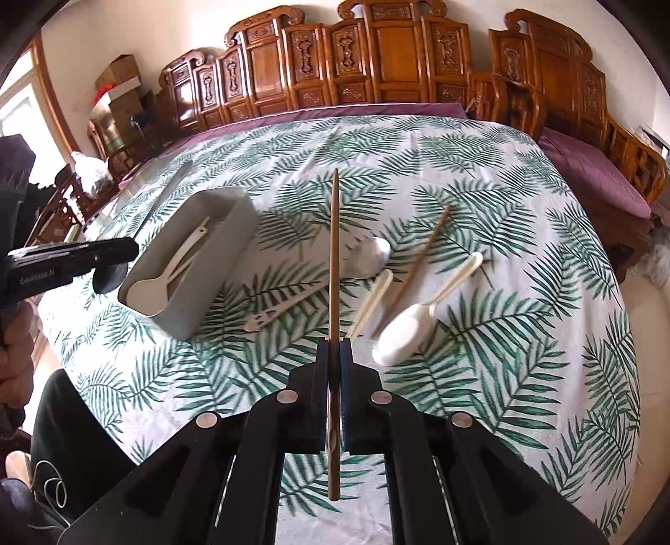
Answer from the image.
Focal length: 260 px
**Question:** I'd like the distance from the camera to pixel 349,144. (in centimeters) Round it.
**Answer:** 47 centimeters

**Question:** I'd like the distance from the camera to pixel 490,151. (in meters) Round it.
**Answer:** 0.39 meters

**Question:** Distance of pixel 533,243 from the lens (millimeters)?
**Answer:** 245 millimeters

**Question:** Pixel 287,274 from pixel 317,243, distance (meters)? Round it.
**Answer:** 0.05 meters

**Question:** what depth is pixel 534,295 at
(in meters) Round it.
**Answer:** 0.21 meters

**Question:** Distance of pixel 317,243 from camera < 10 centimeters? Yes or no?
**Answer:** no

